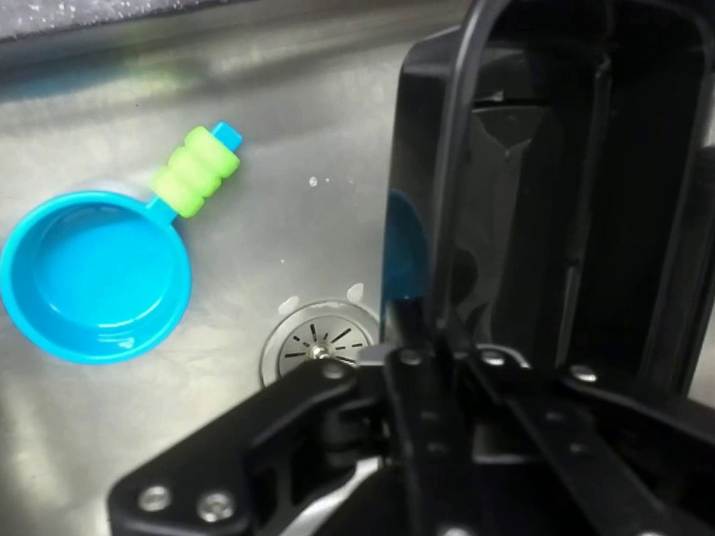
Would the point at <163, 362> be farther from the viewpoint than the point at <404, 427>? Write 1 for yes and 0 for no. 1
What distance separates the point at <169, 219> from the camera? Approx. 35.0 centimeters.
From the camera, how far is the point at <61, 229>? Approx. 36.2 centimeters.
